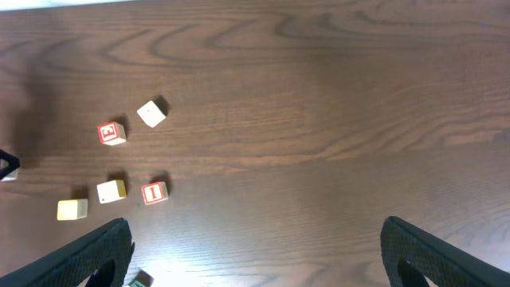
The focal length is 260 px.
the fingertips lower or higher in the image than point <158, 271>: higher
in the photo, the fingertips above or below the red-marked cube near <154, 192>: below
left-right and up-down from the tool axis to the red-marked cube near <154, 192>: left by 16 cm / down by 17 cm
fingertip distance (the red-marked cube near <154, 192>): 36 cm
